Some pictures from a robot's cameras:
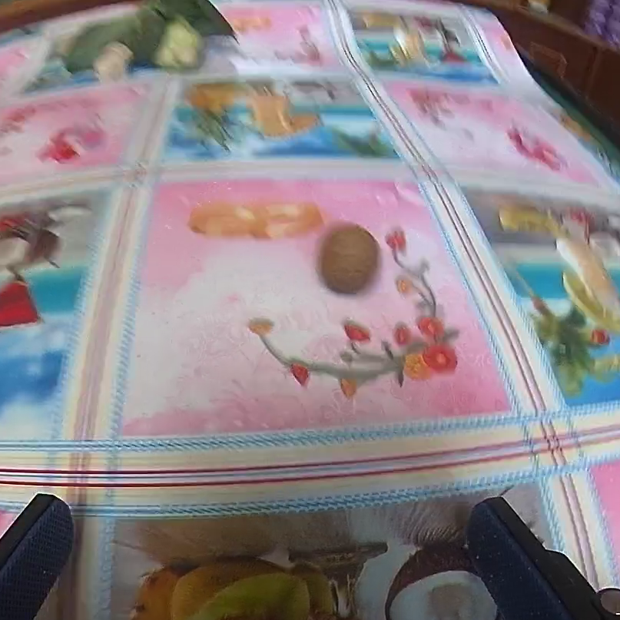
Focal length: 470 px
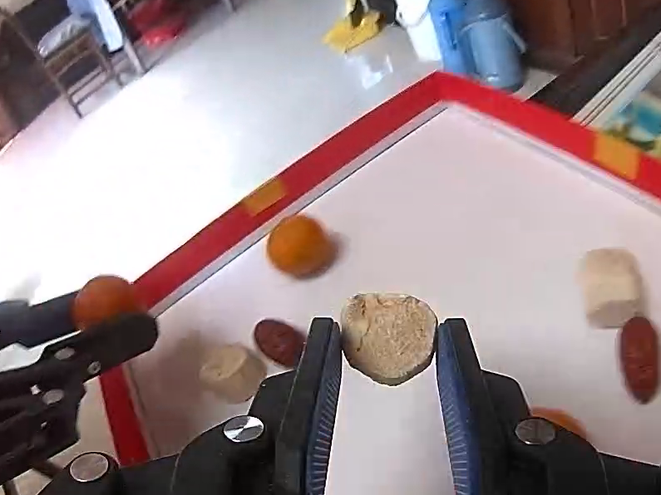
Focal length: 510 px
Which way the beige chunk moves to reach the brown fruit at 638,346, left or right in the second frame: right.
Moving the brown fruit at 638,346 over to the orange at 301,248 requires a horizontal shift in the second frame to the left.
